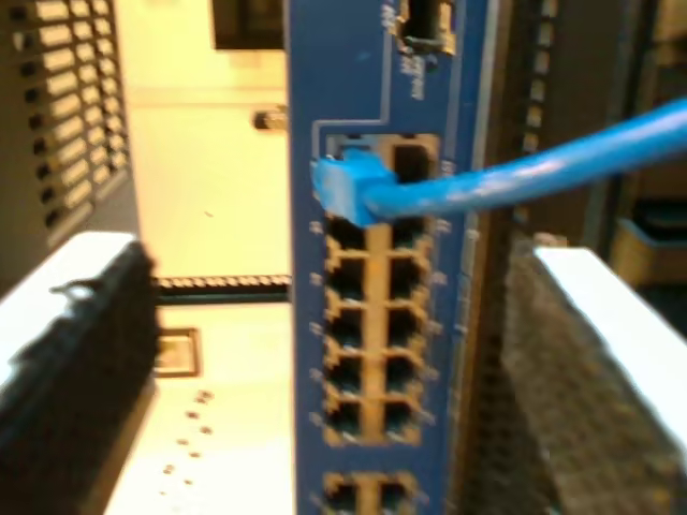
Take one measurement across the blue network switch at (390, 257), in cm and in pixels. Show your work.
True span ≈ 4.4 cm
Endpoints: (293, 257), (468, 257)
Span in the image = 468 − 293 = 175 px
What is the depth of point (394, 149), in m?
0.16
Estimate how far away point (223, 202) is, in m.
2.83
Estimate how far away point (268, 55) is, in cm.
266.5
